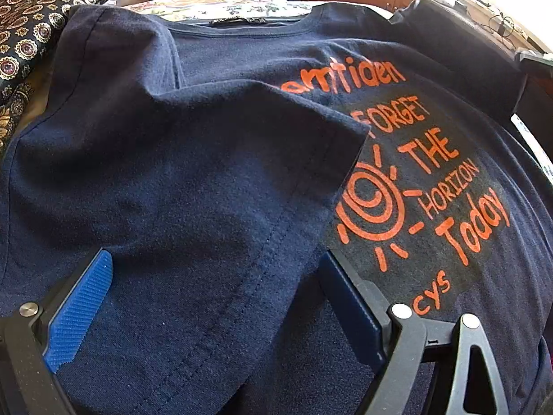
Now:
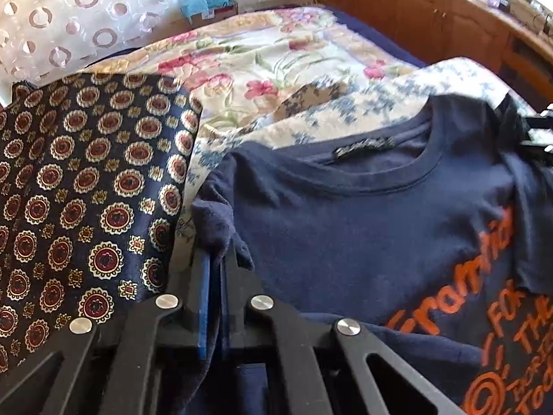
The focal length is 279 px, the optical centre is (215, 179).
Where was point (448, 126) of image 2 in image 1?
[321, 17]
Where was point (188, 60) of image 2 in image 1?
hidden
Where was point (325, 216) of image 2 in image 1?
[189, 44]
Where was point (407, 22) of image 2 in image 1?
hidden
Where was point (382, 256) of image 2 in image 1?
[227, 58]
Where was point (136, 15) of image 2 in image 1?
out of view
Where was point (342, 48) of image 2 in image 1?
hidden
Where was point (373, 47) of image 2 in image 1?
hidden
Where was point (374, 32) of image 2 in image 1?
hidden
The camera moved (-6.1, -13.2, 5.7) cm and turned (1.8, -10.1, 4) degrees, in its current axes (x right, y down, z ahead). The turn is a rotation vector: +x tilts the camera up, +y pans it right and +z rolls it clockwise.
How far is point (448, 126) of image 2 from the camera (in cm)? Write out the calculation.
In image 1: (321, 17)
Lens distortion: too large to triangulate
Depth ≈ 17.8 cm
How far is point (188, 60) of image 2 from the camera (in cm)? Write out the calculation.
In image 1: hidden, so can't triangulate
Depth ≈ 91.1 cm
